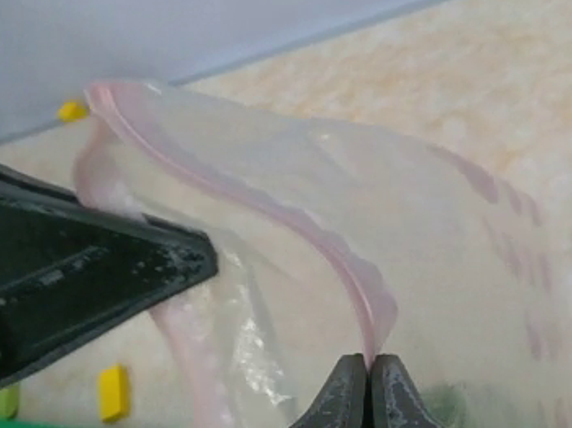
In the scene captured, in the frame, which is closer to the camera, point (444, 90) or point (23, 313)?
point (23, 313)

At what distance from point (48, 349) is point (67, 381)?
51.8cm

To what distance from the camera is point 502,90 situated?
622 mm

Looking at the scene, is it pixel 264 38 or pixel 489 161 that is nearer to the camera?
pixel 489 161

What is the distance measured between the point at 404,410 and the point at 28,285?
159 millimetres

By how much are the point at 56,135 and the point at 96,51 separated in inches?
5.47

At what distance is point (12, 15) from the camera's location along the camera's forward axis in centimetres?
87.2

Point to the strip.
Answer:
(343, 266)

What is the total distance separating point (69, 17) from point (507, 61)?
1.657 feet

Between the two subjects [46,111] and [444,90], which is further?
[46,111]

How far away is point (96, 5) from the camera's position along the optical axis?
84.3 centimetres

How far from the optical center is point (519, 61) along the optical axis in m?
0.63

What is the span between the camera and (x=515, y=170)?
0.57m

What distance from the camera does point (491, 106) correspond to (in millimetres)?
619

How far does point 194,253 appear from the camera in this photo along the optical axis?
239 mm

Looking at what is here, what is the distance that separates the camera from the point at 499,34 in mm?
660

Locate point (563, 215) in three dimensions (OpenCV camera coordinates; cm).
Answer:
(21.5, 0.1, 52.5)

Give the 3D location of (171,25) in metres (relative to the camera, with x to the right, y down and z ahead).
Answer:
(-0.125, -0.214, 0.850)
